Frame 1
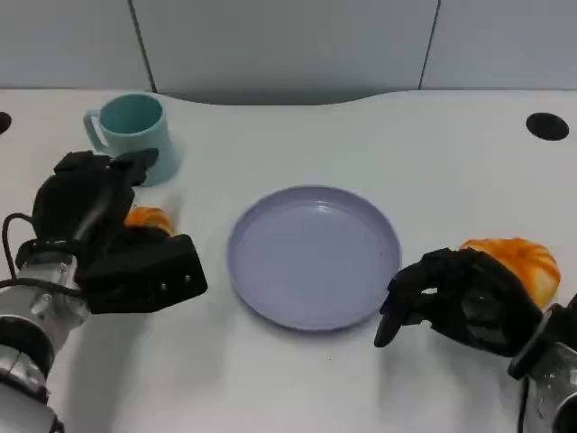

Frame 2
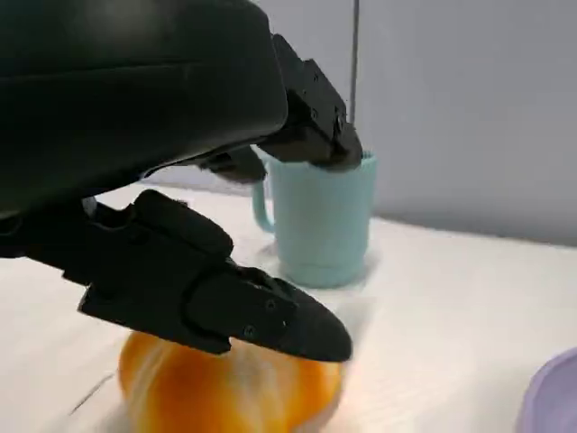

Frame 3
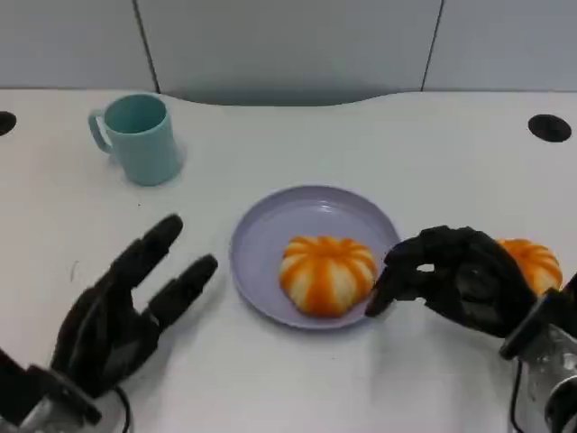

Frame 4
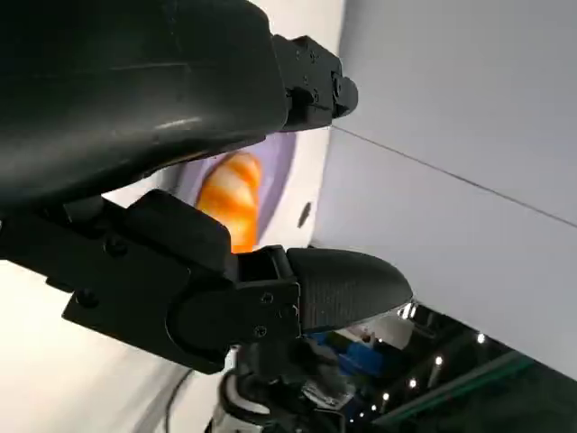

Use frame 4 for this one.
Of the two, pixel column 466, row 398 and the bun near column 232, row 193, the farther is pixel column 466, row 398.
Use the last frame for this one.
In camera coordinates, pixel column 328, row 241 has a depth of 86 centimeters.
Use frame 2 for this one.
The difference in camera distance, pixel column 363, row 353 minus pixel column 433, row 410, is 4 centimeters.
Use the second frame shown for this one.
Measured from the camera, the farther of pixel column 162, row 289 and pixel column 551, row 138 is pixel column 551, row 138.
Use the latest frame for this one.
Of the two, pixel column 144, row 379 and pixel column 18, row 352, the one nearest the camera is pixel column 18, row 352.
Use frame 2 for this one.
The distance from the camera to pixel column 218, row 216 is 46 centimeters.
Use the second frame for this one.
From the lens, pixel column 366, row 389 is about 18 centimeters away.
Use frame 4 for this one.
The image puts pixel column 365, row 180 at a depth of 67 centimeters.
